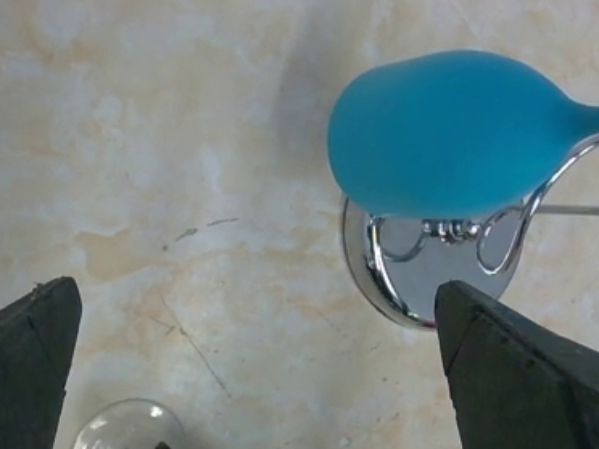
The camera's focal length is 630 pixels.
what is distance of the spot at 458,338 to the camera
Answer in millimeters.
roughly 137mm
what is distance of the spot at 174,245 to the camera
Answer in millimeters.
roughly 355mm
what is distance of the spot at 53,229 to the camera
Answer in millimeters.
roughly 322mm
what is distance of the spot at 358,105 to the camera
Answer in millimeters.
roughly 297mm
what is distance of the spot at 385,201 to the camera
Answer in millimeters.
roughly 301mm
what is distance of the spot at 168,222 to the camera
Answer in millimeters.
roughly 353mm
